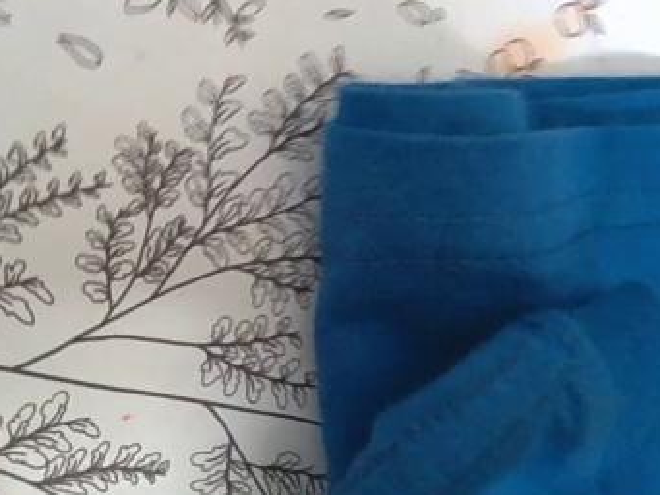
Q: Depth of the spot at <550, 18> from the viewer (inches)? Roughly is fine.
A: 5 in
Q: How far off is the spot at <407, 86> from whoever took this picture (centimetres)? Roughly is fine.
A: 11 cm
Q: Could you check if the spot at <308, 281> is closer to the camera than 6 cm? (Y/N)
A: N
